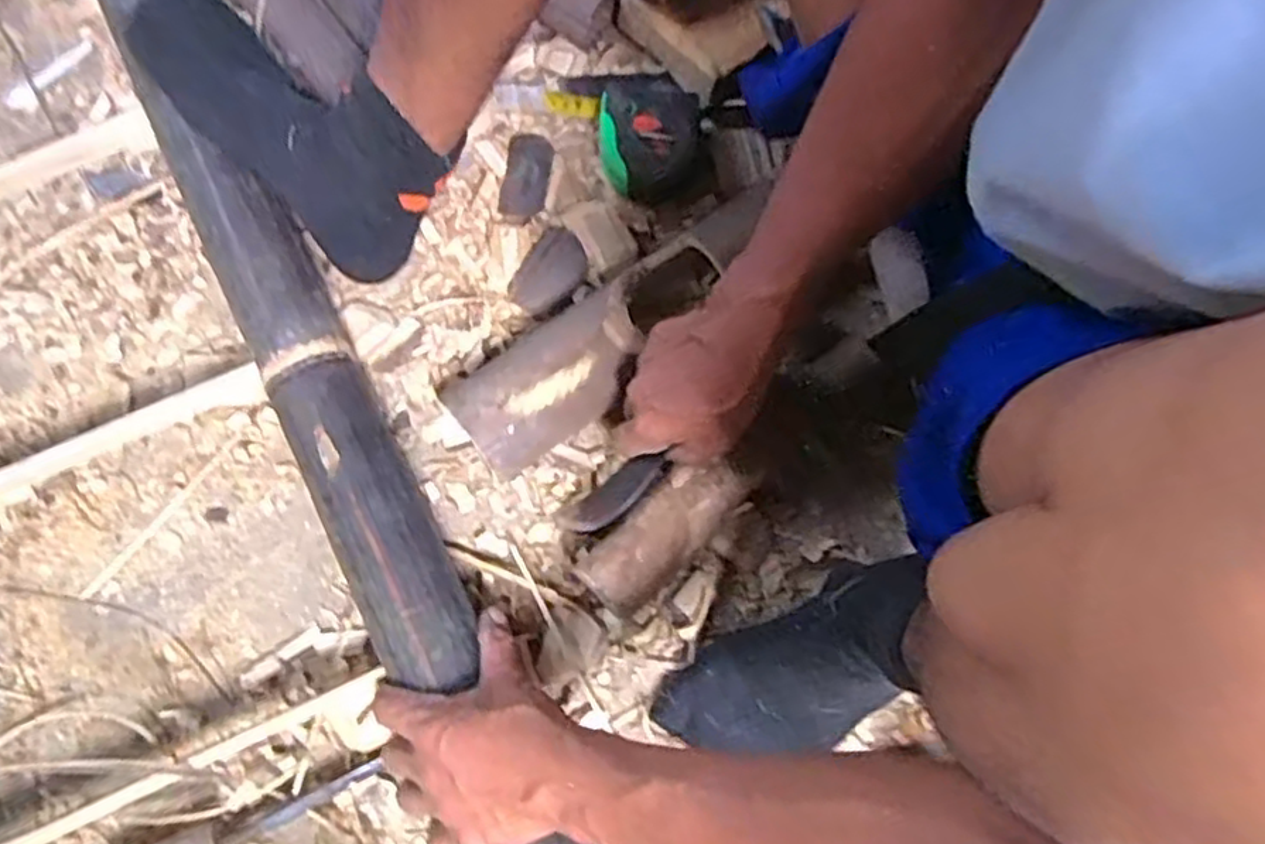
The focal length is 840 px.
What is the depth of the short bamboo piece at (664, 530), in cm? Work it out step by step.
Endpoints: (595, 602), (735, 469)
True size ≈ 13.6 cm
Size in pixels = √((735 - 595)² + (602 - 469)²) = 193 px
Depth = focal length · true size / size in pixels = 840 · 13.6 / 193 = 59.2 cm
